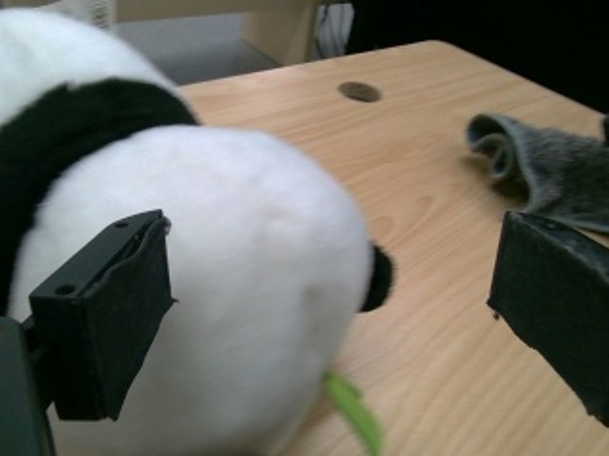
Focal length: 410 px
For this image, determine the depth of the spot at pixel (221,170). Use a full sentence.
The camera sees the spot at pixel (221,170) at a depth of 0.143 metres.

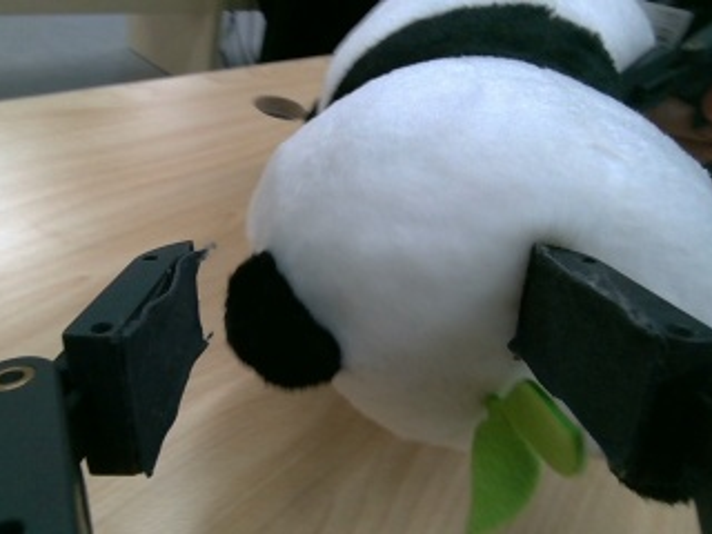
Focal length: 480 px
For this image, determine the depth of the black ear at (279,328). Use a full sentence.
The camera sees the black ear at (279,328) at a depth of 0.136 metres.

